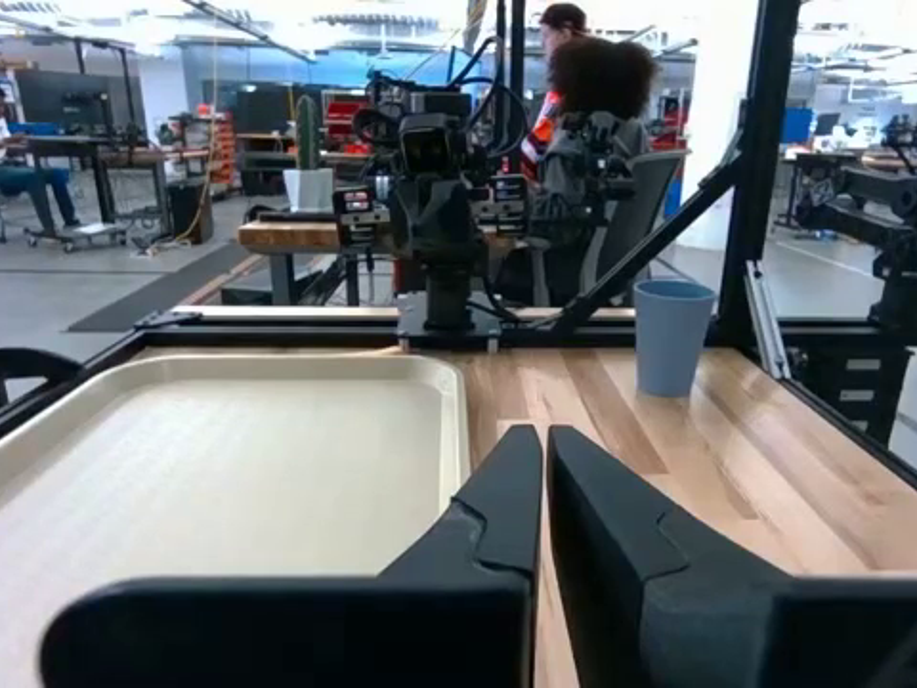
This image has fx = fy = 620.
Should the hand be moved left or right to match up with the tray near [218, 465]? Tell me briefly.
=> Left, as far as I can tell.
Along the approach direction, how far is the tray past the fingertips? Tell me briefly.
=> It's 32.6 cm.
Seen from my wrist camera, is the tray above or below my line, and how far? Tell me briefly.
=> Approximately 19.5 cm down.
